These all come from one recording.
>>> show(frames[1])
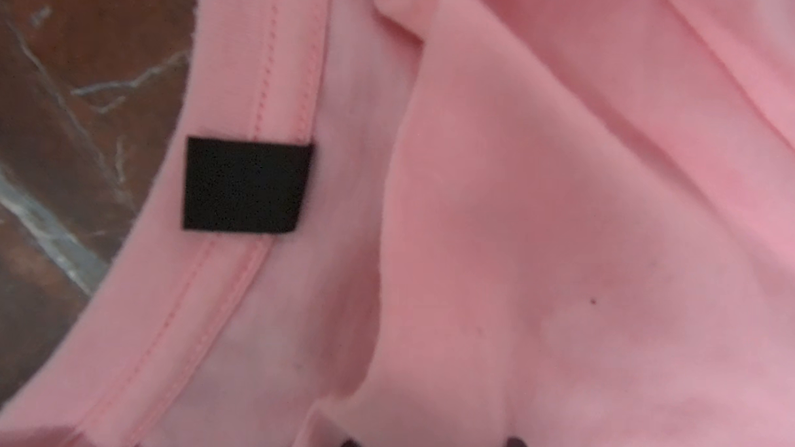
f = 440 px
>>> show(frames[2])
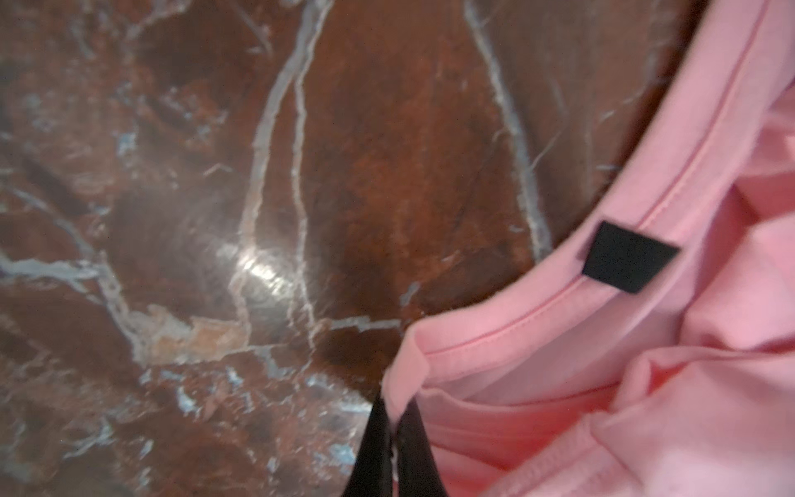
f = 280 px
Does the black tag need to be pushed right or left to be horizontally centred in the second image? left
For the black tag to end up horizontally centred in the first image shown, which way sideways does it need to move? right
